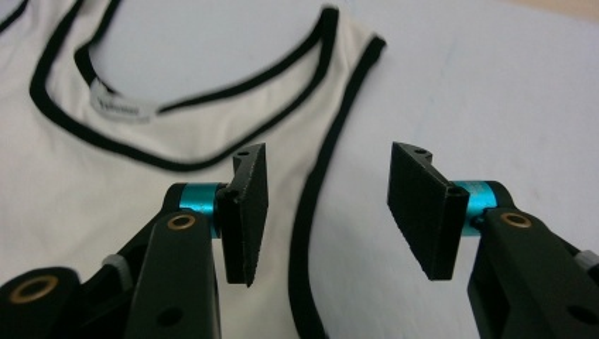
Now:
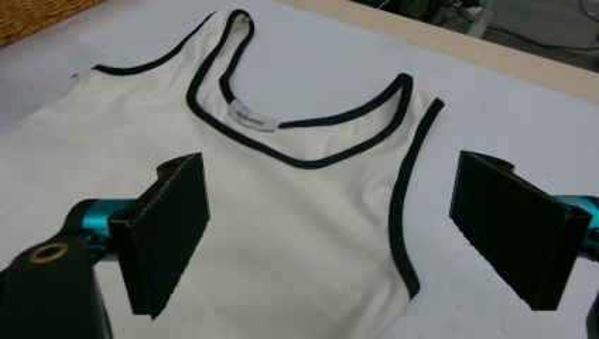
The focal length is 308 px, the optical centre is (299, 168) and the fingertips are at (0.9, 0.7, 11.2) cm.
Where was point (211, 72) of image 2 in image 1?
[69, 41]
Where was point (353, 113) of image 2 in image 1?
[264, 77]
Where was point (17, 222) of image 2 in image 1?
out of view
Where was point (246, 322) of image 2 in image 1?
out of view
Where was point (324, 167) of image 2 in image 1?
[218, 162]
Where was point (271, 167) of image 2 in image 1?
[141, 178]
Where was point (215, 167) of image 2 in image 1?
[63, 189]
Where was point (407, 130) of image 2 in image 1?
[333, 88]
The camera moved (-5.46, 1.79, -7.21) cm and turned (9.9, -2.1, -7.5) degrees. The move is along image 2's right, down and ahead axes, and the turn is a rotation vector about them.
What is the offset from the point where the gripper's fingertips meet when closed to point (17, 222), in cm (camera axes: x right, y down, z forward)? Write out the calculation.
Match in image 1: out of view, so can't triangulate
Depth by eye ≈ 21.9 cm
Right of the camera ≈ -20.2 cm
Down from the camera ≈ 3.9 cm
From the fingertips = (right, down, depth) − fingertips = (-20.2, 3.9, 21.9) − (0.9, 0.7, 11.2) = (-21.1, 3.2, 10.7) cm
Between the fingers? no
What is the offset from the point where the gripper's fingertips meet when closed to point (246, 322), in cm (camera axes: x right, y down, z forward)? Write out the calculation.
Match in image 1: out of view, so can't triangulate
Depth by eye ≈ 17.5 cm
Right of the camera = (x − centre x) × depth / focal length = (246 − 299) × 17.5 / 308 = -3.0 cm
Down from the camera = (y − centre y) × depth / focal length = (322 − 168) × 17.5 / 308 = 8.8 cm
From the fingertips = (right, down, depth) − fingertips = (-3.0, 8.8, 17.5) − (0.9, 0.7, 11.2) = (-3.9, 8.1, 6.3) cm
Between the fingers? no
